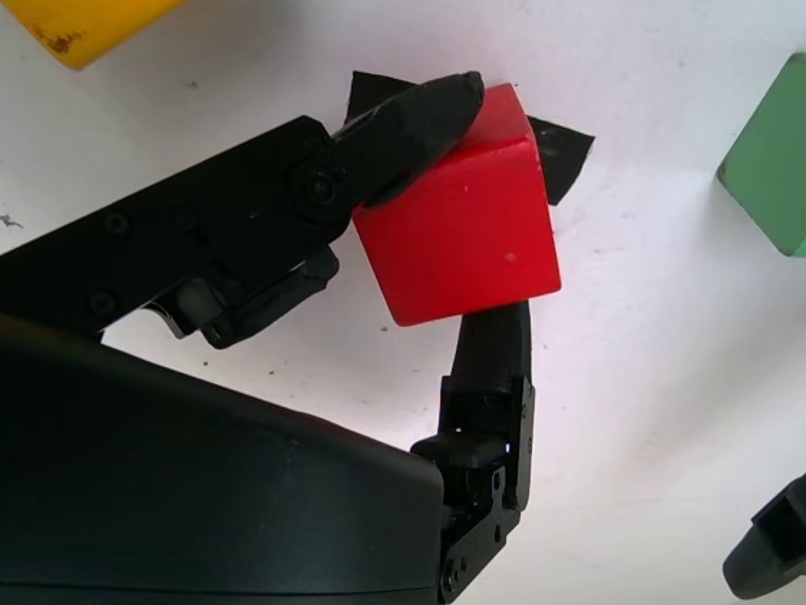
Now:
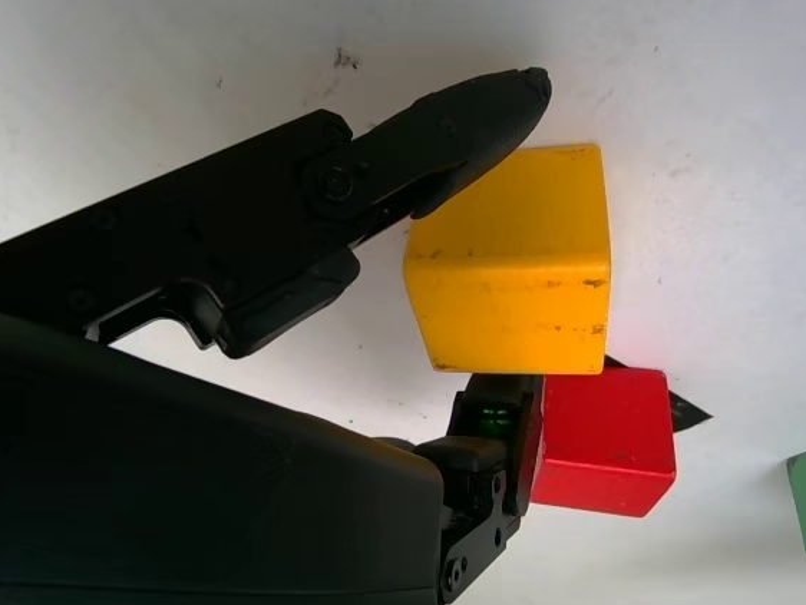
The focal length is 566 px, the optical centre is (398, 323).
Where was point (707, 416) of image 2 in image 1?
[589, 140]
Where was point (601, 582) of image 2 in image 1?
[626, 484]
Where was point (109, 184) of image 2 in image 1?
out of view
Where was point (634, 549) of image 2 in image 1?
[632, 414]
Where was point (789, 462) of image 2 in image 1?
[719, 173]
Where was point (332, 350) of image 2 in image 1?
hidden
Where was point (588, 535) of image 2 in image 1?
[572, 417]
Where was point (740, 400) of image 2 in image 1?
[610, 90]
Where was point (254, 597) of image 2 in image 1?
on the gripper
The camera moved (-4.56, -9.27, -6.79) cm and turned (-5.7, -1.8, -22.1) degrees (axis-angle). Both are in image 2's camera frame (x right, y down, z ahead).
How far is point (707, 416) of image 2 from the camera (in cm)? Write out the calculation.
Match in image 1: (589, 140)
Lens distortion: small
Without the rotation = (589, 140) rotated by (5.7, 1.8, 22.1) degrees = (684, 168)
Parallax in y = 168 - 416 = -248 px
Pixels from centre = 168 - 323 = -155 px
Depth = (focal length * move down - pixels from centre * move ahead) / parallax = (566 * (-9.27) - (-155) * (-6.79)) / (-248) = (-5246.82 - 1052.45) / (-248) = -6299.27 / (-248) = 25.4 cm
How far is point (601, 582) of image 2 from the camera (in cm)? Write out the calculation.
Match in image 1: (626, 484)
Lens distortion: small
Without the rotation = (626, 484) rotated by (5.7, 1.8, 22.1) degrees = (574, 502)
Parallax in y = 502 - 582 = -80 px
Pixels from centre = 502 - 323 = 179 px
Depth = (focal length * move down - pixels from centre * move ahead) / parallax = (566 * (-9.27) - 179 * (-6.79)) / (-80) = (-5246.82 - (-1215.41)) / (-80) = -4031.41 / (-80) = 50.4 cm
